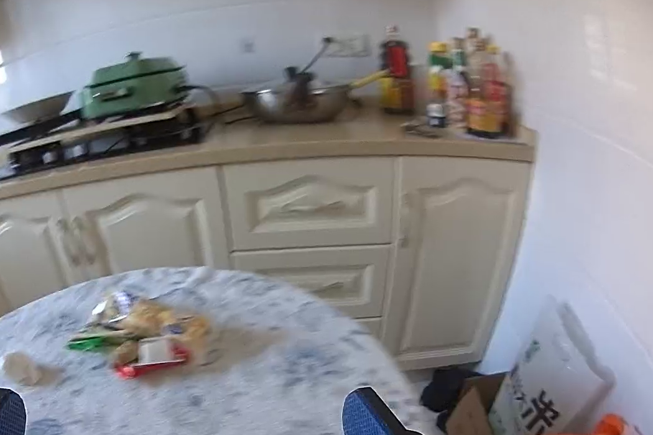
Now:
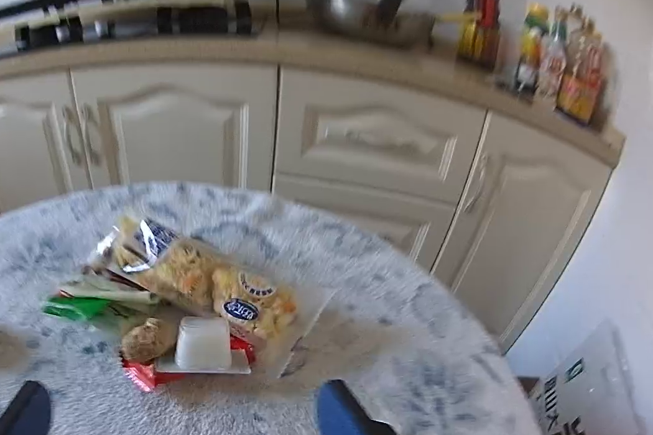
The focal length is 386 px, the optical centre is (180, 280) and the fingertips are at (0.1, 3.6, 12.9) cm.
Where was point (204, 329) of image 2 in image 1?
[153, 342]
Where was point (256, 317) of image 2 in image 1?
[184, 332]
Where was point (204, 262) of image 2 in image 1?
[155, 308]
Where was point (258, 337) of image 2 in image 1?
[185, 342]
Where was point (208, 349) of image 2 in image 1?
[155, 351]
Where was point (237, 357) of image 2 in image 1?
[173, 354]
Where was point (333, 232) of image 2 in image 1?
[245, 282]
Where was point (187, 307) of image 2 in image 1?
[146, 334]
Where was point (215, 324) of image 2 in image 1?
[160, 338]
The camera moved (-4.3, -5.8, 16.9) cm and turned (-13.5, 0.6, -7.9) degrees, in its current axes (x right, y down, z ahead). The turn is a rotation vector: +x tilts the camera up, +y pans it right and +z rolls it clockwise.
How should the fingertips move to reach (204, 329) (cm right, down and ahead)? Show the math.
Same point in image 1: (153, 342)
Lens distortion: small
With the camera's turn undone = (153, 342) rotated by (13.5, -0.6, 7.9) degrees = (147, 246)
Shift in y = 246 − 329 = -83 px
Pixels from centre = 246 − 280 = -34 px
Depth = (focal length × move down − pixels from centre × move ahead) ÷ shift = (386 × (-5.8) − (-34) × 16.9) ÷ (-83) = (-2238.8 − (-574.6)) ÷ (-83) = -1664.2 ÷ (-83) = 20.1 cm
Right of the camera = (x − centre x) × depth ÷ focal length = (204 − 180) × 20.1 ÷ 386 = 1.2 cm
Down from the camera = (y − centre y) × depth ÷ focal length = (329 − 280) × 20.1 ÷ 386 = 2.6 cm
From the fingertips = (right, down, depth) − fingertips = (1.2, 2.6, 20.1) − (0.1, 3.6, 12.9) = (1.1, -1.0, 7.2) cm
Between the fingers? no
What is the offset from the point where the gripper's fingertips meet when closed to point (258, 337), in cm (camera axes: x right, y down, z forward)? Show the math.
Same point in image 1: (185, 342)
Lens distortion: small
With the camera's turn undone = (185, 342) rotated by (13.5, -0.6, 7.9) degrees = (179, 251)
Shift in y = 251 − 337 = -86 px
Pixels from centre = 251 − 280 = -29 px
Depth = (focal length × move down − pixels from centre × move ahead) ÷ shift = (386 × (-5.8) − (-29) × 16.9) ÷ (-86) = (-2238.8 − (-490.1)) ÷ (-86) = -1748.7 ÷ (-86) = 20.3 cm
Right of the camera = (x − centre x) × depth ÷ focal length = (258 − 180) × 20.3 ÷ 386 = 4.1 cm
Down from the camera = (y − centre y) × depth ÷ focal length = (337 − 280) × 20.3 ÷ 386 = 3.0 cm
From the fingertips = (right, down, depth) − fingertips = (4.1, 3.0, 20.3) − (0.1, 3.6, 12.9) = (4.0, -0.6, 7.4) cm
Between the fingers? no
